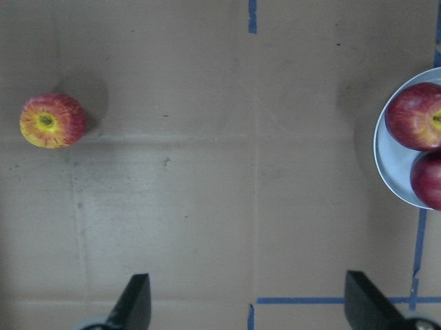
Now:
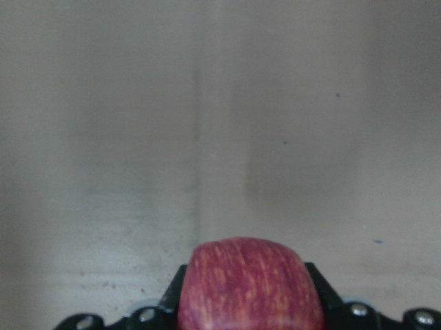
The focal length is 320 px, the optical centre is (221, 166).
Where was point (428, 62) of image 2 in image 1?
[180, 10]
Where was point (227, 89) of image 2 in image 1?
[72, 28]
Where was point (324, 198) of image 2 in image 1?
[131, 89]
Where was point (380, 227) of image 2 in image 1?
[163, 105]
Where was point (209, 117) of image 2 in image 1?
[64, 44]
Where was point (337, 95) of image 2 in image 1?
[132, 30]
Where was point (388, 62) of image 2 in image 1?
[158, 11]
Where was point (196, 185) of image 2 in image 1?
[60, 83]
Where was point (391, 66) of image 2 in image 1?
[160, 13]
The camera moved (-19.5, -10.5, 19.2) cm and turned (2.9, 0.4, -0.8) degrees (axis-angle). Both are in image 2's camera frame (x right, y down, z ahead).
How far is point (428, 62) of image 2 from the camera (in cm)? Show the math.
In image 1: (180, 10)
Lens distortion: small
Without the rotation = (180, 10) rotated by (-2.9, -0.4, 0.8) degrees = (181, 29)
Shift in x = 181 − 428 = -247 px
Pixels from centre = 181 − 221 = -40 px
Depth = (focal length × move right − pixels from centre × move ahead) / shift = (320 × (-19.5) − (-40) × 19.2) / (-247) = (-6240 − (-768)) / (-247) = -5472 / (-247) = 22.2 cm
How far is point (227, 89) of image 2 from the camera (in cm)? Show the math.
In image 1: (72, 28)
Lens distortion: small
Without the rotation = (72, 28) rotated by (-2.9, -0.4, 0.8) degrees = (74, 44)
Shift in x = 74 − 227 = -153 px
Pixels from centre = 74 − 221 = -147 px
Depth = (focal length × move right − pixels from centre × move ahead) / shift = (320 × (-19.5) − (-147) × 19.2) / (-153) = (-6240 − (-2822.4)) / (-153) = -3417.6 / (-153) = 22.3 cm
